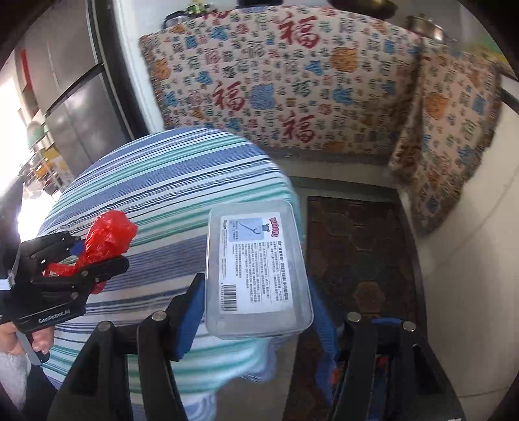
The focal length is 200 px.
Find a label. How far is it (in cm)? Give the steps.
Pixel: (255, 278)
Edges: (219, 266), (286, 260)
Size in the image = √((286 - 219)² + (266 - 260)²) = 67 px
True size ≈ 4.7 cm
Distance = focal length · true size / size in the image = 200 · 4.7 / 67 = 14.0 cm
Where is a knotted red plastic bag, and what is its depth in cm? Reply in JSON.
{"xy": [110, 234], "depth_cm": 16.3}
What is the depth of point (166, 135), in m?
0.47
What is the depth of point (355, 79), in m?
0.48
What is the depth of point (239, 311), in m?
0.12
